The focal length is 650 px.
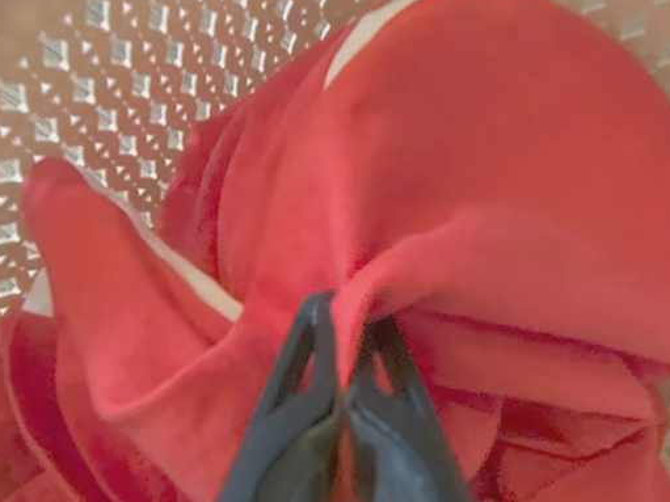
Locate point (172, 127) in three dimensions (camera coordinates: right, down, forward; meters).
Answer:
(-0.042, -0.032, 0.168)

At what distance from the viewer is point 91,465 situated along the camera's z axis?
0.16 meters

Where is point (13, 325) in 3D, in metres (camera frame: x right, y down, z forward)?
(-0.083, 0.019, 0.169)

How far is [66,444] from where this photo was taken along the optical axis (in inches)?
6.46

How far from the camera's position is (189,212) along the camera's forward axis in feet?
0.55

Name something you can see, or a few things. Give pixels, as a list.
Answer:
- clothing (530, 172)

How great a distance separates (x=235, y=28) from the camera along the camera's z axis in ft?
0.52

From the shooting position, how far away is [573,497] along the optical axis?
0.462ft

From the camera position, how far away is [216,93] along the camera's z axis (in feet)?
0.56

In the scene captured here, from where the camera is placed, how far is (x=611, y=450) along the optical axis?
141 millimetres

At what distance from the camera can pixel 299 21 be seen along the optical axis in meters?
0.17
